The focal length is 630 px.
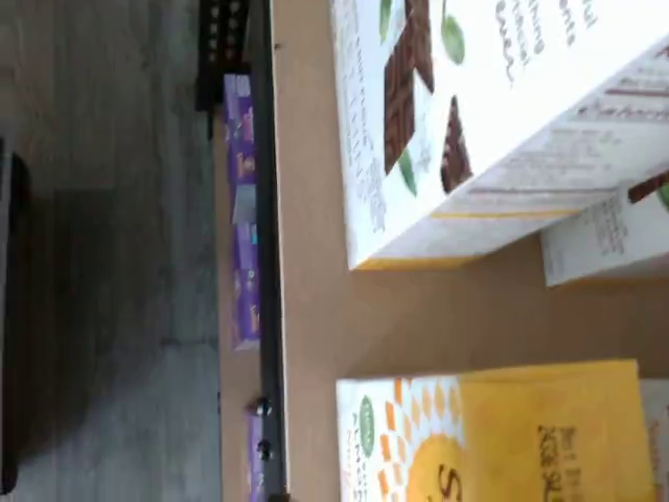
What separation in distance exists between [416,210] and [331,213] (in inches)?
3.70

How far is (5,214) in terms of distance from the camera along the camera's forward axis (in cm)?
68.2

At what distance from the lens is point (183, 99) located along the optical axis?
103.3 cm

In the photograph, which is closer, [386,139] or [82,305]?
[386,139]

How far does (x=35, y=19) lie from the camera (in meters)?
1.004

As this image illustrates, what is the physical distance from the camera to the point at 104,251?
3.127 ft

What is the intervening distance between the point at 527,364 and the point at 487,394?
15.9 centimetres

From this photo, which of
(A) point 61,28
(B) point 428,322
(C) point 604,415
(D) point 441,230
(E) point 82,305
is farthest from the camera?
(A) point 61,28

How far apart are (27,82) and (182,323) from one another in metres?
0.445

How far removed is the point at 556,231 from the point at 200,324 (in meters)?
0.757

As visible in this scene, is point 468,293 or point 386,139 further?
point 468,293

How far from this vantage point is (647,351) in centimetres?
29.8

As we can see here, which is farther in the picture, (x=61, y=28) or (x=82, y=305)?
(x=61, y=28)

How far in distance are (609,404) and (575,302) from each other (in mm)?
164

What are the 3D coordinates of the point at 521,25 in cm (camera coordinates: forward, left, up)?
(12.5, -3.5, 4.7)

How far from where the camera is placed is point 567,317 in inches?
11.54

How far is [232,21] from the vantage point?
2.533 feet

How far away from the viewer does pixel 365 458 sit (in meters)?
0.212

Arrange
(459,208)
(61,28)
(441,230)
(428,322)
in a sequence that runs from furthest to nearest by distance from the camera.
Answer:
(61,28)
(428,322)
(441,230)
(459,208)

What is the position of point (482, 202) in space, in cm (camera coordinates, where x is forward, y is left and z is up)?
(17.4, -3.8, 1.7)

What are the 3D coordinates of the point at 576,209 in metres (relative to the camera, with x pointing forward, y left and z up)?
(0.191, -0.070, 0.016)

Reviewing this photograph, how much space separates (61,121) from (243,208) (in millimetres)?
363

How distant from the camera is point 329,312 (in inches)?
10.57
